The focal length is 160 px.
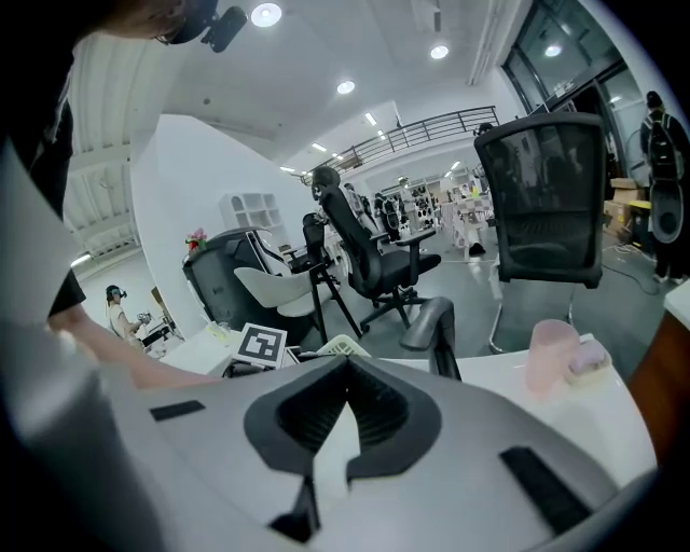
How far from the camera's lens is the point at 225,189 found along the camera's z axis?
2081 mm

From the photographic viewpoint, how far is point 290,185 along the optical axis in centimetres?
344.3

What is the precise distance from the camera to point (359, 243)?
35.23 inches

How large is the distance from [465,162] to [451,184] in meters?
3.77

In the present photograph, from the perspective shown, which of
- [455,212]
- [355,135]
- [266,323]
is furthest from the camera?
[355,135]

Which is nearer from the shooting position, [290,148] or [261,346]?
[261,346]

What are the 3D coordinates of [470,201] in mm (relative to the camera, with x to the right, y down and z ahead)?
(1280, -784, 1382)

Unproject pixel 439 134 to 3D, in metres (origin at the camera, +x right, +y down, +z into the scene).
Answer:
(2.858, -4.449, 3.745)

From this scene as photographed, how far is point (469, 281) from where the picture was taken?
1.32 metres

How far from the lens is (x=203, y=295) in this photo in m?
1.06

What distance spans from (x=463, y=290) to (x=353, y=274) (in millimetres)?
1000

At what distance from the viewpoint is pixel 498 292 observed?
65.6 centimetres

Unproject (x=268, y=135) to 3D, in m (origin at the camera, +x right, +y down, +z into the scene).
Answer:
(-3.001, -5.334, 4.674)

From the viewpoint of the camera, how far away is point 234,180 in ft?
7.27

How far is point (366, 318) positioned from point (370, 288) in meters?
0.38

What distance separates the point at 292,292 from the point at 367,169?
224.37 inches

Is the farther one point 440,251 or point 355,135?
point 355,135

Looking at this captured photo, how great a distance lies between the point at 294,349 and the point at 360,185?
20.429 ft

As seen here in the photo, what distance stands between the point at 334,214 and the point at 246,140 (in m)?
6.48

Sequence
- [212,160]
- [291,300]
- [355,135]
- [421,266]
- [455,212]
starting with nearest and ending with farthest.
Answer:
[291,300] < [421,266] < [455,212] < [212,160] < [355,135]

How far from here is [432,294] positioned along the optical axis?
1377 mm

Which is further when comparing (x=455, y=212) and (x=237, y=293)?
(x=455, y=212)

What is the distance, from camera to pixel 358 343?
1.14 meters
